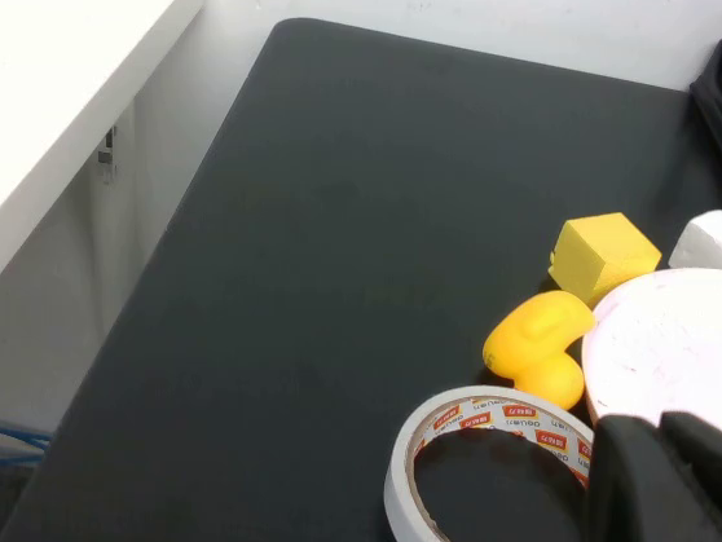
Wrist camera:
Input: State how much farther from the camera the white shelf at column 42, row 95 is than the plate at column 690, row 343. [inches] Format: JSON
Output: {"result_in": 3.5}
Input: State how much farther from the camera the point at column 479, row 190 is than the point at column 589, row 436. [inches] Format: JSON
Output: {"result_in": 6.7}
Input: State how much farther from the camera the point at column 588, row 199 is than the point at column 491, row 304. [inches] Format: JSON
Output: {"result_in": 3.9}
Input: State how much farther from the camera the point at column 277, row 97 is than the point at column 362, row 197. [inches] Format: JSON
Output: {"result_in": 3.2}
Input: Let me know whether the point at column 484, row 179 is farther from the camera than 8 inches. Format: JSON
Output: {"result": true}
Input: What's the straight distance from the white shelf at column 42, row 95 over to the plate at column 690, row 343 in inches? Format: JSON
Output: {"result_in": 16.1}
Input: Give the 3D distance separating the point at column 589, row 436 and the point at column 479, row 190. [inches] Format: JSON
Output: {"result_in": 8.2}
